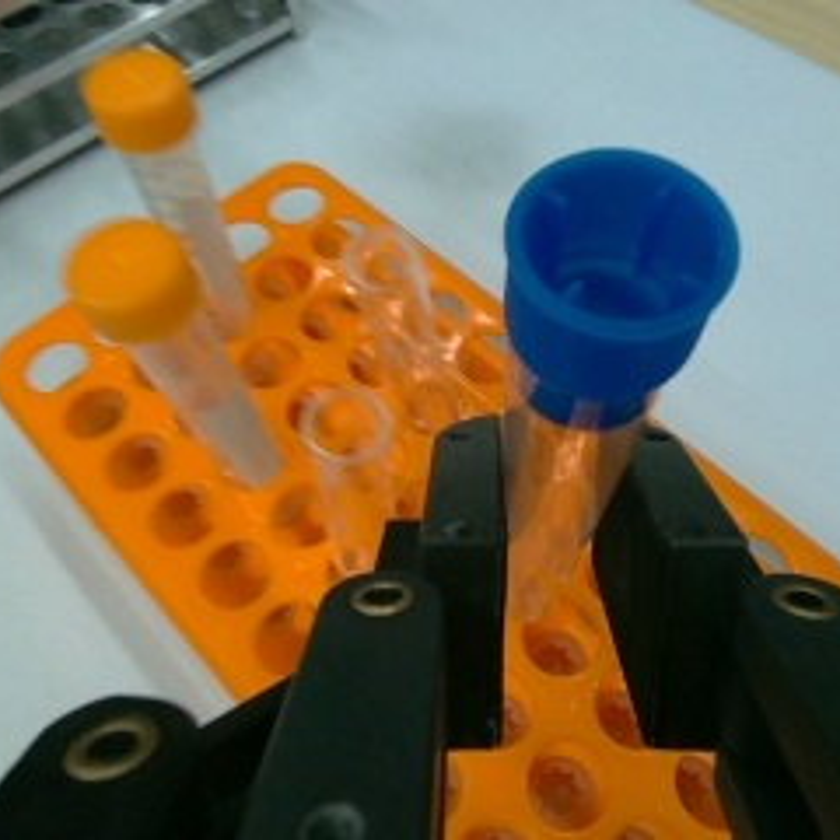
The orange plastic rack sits 19.0 centimeters from the camera.
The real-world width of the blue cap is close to 1.6 centimeters.
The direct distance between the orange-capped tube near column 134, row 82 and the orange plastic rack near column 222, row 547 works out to 10.7 centimeters.
